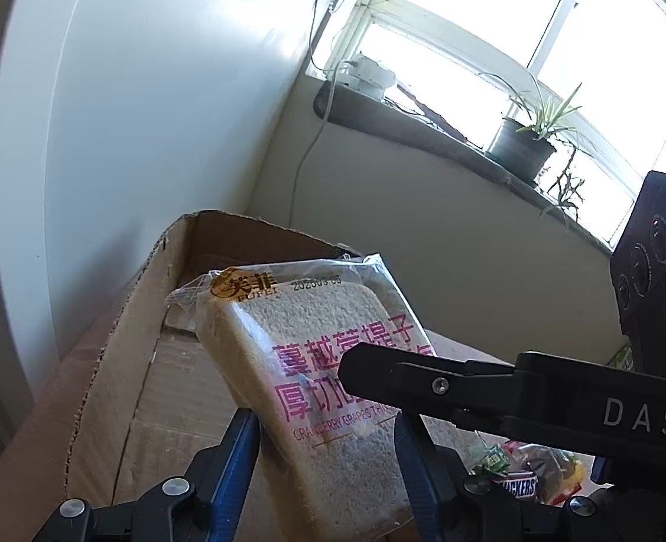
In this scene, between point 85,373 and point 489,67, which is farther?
point 489,67

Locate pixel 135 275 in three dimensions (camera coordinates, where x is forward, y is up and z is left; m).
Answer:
(0.294, 0.001, 0.178)

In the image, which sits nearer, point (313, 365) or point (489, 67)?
point (313, 365)

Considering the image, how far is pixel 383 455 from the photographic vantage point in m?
0.12

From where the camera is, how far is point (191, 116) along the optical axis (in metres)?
0.28

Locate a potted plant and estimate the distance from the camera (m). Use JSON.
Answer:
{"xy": [525, 143], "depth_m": 0.700}

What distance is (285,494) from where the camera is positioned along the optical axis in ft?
0.35

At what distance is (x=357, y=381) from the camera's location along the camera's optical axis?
0.12 m

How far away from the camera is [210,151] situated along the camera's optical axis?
380 millimetres

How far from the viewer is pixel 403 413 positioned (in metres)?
0.11

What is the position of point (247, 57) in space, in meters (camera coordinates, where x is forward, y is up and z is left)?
(0.342, 0.238, 0.090)

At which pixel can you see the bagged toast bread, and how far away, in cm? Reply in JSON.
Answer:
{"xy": [330, 397], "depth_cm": 12.4}

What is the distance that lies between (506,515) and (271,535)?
13.8 cm

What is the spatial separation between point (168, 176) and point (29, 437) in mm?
237

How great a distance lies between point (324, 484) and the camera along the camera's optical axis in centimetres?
10.4

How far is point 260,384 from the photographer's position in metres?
0.12

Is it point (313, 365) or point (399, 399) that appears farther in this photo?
point (313, 365)

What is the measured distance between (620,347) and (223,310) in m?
1.27

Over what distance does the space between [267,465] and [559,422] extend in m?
0.10
